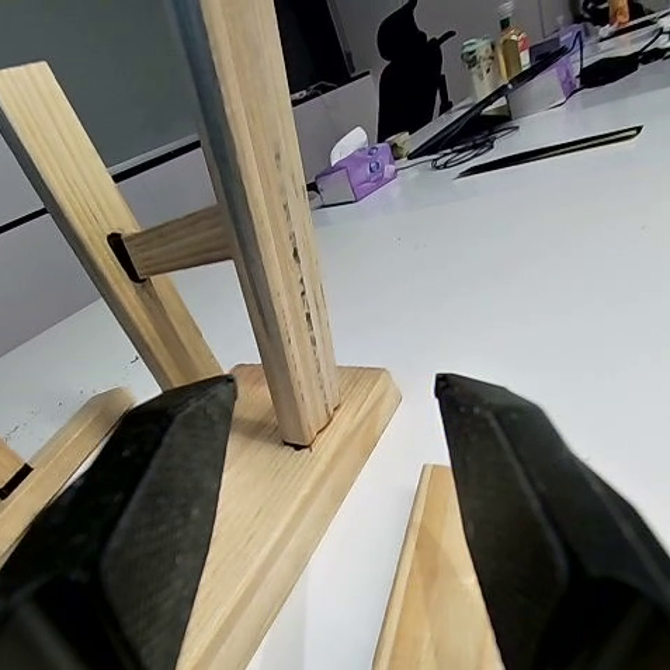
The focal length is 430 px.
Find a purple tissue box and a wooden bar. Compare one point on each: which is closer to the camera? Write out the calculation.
Purple tissue box: pixel (360, 174), depth: about 71.7 cm
Wooden bar: pixel (38, 122), depth: about 21.7 cm
Comparison: 21.7 < 71.7
Answer: wooden bar
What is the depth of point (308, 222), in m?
0.180
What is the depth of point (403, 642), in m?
0.131
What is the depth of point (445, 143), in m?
0.806
